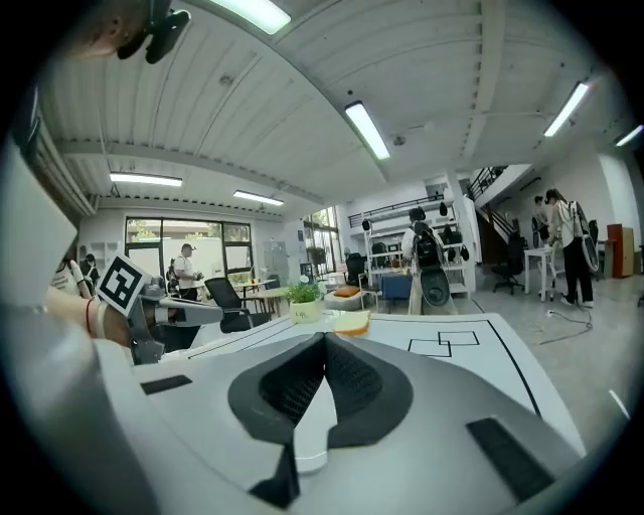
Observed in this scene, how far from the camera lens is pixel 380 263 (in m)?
3.844

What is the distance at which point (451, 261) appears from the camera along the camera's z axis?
2.270 m

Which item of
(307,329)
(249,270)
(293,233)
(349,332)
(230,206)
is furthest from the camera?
(293,233)

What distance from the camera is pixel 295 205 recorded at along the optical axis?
457.0 cm

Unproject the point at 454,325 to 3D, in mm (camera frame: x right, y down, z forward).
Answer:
(368, 187, 335)

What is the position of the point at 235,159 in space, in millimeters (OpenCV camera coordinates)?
(-1524, -1723, 2102)

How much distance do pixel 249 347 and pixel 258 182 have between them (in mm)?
3139

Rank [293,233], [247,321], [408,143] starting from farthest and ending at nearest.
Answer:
[293,233]
[408,143]
[247,321]

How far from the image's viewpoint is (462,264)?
95.85 inches

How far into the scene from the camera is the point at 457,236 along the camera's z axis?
232.9 centimetres

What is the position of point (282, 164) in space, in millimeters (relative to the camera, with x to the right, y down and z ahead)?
(-803, -1797, 2525)

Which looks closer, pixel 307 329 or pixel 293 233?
pixel 307 329

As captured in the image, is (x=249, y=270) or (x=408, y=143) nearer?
(x=408, y=143)

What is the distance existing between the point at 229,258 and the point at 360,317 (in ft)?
15.624

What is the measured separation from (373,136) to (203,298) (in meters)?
4.913

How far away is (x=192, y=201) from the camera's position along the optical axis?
119.28 inches

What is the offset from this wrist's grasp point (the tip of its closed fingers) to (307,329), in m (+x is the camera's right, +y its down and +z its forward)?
(-0.054, 0.188, 0.391)

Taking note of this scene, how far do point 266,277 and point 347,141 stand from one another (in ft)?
12.898

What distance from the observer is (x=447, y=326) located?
344 mm

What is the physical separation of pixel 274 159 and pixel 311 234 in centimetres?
333.2

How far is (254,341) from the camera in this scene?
1.408 feet

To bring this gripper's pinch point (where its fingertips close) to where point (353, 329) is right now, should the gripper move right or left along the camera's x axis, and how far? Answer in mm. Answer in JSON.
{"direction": "right", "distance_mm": 83}

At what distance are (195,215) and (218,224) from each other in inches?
29.09

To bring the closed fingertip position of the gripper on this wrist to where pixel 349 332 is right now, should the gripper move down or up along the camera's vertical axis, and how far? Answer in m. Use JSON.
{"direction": "down", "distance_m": 0.140}

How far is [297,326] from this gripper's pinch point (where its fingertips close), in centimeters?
47.7

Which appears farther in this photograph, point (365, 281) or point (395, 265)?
point (365, 281)

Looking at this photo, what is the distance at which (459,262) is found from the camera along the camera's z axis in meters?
2.474
